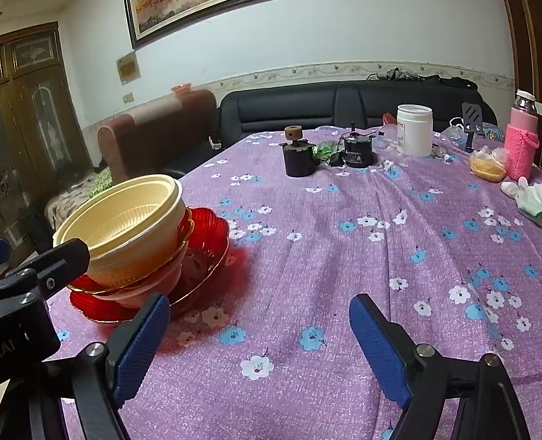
Looking at this photo, what's the depth of the spot at pixel 242,27?
[A] 2.91 m
[B] 1.55 m
[B] 1.55 m

How much deeper does the spot at pixel 86,62 sit in the image than the spot at pixel 47,279?
[A] 1.42 m
[B] 2.02 m
[B] 2.02 m

Which has more distance from the camera: the spot at pixel 80,74 or the spot at pixel 334,255?
[A] the spot at pixel 334,255
[B] the spot at pixel 80,74
[B] the spot at pixel 80,74

distance camera the spot at pixel 275,182
[A] 0.30 m
[B] 0.50 m
[B] 0.50 m

